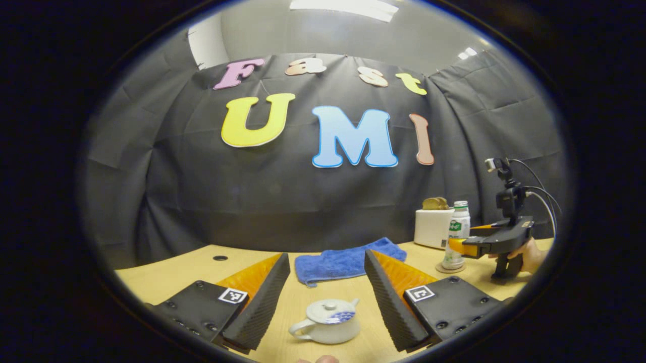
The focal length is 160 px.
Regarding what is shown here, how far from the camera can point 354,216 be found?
613 mm

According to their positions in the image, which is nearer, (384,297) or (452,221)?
(384,297)

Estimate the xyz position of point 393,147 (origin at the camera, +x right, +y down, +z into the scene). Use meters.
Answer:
(0.303, -0.192, 0.675)

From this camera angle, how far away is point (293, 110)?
25.32 inches

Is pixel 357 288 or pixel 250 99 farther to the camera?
pixel 250 99

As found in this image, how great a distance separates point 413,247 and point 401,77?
3.917ft

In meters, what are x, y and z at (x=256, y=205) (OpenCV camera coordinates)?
(-0.264, 0.088, 0.569)

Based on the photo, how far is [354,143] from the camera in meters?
0.646

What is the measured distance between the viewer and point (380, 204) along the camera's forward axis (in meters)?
0.627

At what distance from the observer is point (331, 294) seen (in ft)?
0.947

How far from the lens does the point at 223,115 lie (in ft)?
1.912

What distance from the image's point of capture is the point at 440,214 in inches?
18.34

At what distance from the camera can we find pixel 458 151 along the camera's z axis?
73.2 centimetres

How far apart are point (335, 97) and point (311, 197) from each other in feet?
1.839

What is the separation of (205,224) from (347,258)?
59.9 centimetres

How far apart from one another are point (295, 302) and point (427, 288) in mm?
311

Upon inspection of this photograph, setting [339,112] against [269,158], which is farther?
[339,112]
